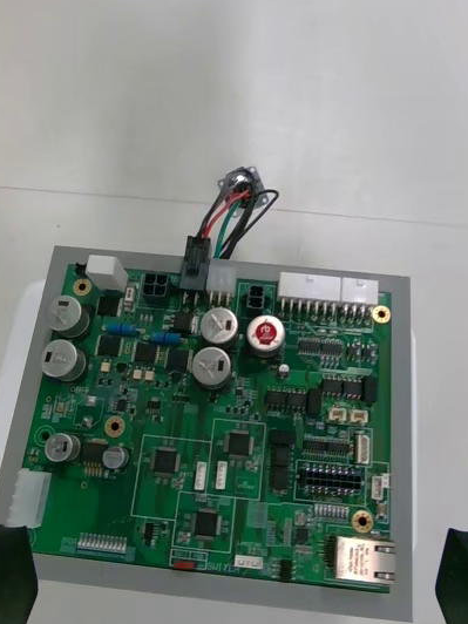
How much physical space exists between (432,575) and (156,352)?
25.0 cm

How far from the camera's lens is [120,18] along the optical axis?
1.659 feet

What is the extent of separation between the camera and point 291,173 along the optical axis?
430mm

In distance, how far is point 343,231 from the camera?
407mm

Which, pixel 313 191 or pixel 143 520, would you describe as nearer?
pixel 143 520

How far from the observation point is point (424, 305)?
0.38 m

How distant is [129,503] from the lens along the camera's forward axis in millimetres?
213

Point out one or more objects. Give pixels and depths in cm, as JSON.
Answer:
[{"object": "plug", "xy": [196, 258], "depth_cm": 23.5}]

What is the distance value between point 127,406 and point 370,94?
1.318ft

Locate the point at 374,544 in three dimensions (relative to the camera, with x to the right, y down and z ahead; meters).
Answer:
(0.060, 0.100, 0.194)

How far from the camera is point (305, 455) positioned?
8.53 inches

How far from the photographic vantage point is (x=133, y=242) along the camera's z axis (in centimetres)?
40.6

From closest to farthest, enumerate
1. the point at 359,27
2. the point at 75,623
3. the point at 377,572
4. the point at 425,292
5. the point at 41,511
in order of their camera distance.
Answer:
the point at 377,572, the point at 41,511, the point at 75,623, the point at 425,292, the point at 359,27

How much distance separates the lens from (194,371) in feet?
0.71

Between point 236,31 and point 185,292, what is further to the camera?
point 236,31

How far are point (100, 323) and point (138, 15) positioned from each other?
0.42 metres

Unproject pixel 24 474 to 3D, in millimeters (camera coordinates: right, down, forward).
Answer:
(-97, 75, 213)

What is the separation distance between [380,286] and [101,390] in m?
0.15
